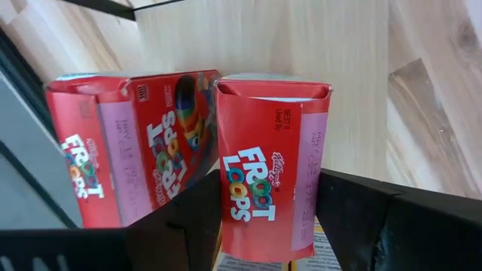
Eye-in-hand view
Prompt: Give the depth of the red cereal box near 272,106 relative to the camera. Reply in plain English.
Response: The range from the camera to the red cereal box near 272,106 is 78 millimetres.

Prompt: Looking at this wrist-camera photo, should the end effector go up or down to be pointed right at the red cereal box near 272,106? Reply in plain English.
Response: From the wrist cam's viewpoint, getting the tool on the red cereal box near 272,106 means going up.

